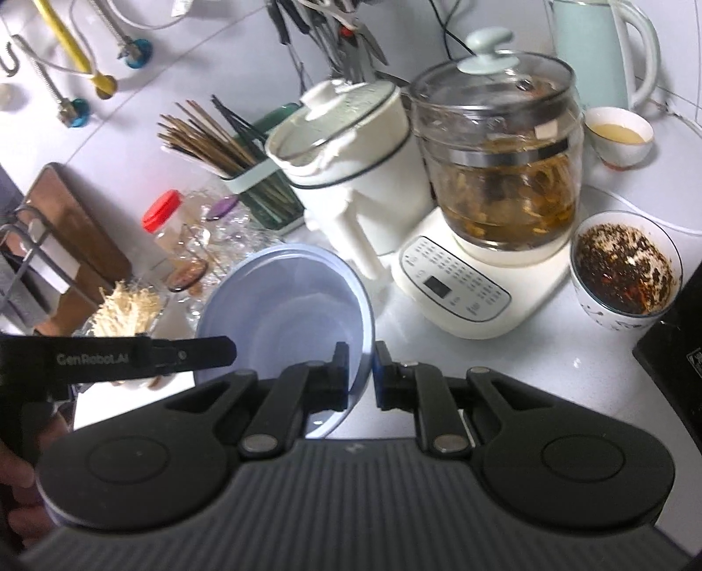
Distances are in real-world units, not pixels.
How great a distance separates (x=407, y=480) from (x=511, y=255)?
0.933ft

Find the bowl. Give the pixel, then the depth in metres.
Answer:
(285,316), 0.194 metres

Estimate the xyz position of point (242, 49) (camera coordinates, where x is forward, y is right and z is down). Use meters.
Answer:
(0.435, -0.191, -0.372)

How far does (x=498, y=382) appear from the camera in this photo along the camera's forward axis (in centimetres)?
8.1

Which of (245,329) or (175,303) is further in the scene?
(175,303)

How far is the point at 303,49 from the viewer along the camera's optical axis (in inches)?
17.27

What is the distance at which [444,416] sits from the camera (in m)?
0.066

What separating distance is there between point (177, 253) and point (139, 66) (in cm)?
33.9

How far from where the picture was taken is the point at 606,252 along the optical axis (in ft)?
0.890

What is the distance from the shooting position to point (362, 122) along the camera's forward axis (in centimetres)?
29.7

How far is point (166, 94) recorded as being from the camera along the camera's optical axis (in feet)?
1.419

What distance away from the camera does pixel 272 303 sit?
0.636 ft

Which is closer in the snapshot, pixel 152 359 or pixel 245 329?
pixel 152 359

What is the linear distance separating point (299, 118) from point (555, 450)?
16.45 inches

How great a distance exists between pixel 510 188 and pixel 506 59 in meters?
0.110

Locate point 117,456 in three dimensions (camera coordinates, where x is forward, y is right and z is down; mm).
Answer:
(41, -45, 36)

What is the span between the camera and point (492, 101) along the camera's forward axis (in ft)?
0.631

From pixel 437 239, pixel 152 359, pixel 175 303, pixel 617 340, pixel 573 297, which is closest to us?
pixel 152 359
